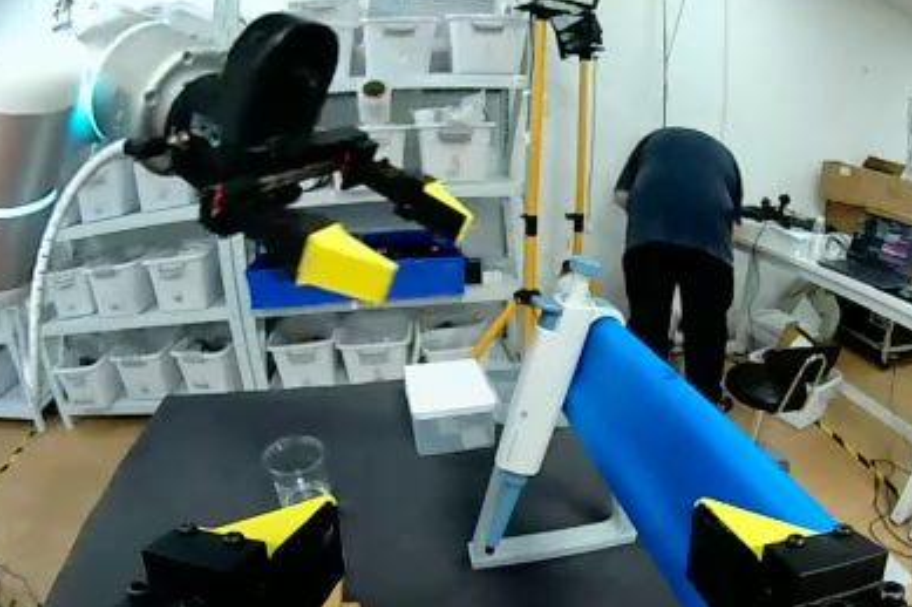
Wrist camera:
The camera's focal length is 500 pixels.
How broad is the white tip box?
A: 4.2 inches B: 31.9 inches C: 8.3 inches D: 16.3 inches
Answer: A
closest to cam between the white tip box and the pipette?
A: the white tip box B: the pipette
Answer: B
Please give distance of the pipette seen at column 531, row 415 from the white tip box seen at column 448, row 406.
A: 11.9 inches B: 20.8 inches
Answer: A
